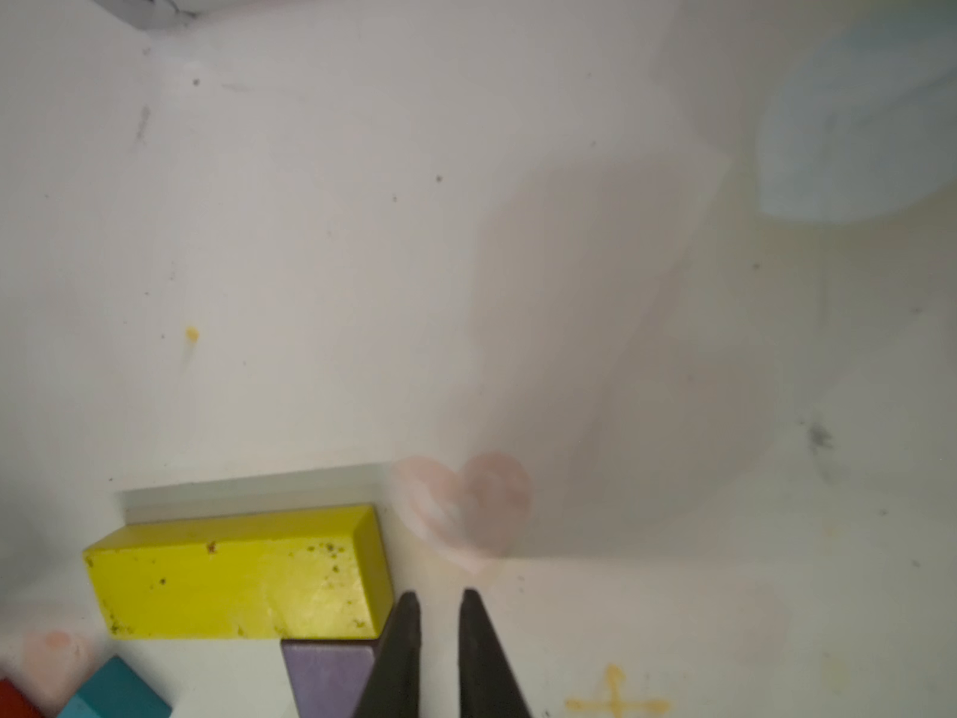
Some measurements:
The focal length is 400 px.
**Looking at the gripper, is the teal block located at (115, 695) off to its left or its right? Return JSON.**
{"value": "left"}

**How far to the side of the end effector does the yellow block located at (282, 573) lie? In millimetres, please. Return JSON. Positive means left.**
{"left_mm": 42}

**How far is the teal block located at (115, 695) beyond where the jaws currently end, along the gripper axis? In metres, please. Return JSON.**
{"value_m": 0.015}

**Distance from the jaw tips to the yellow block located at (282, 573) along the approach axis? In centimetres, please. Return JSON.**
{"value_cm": 1.0}

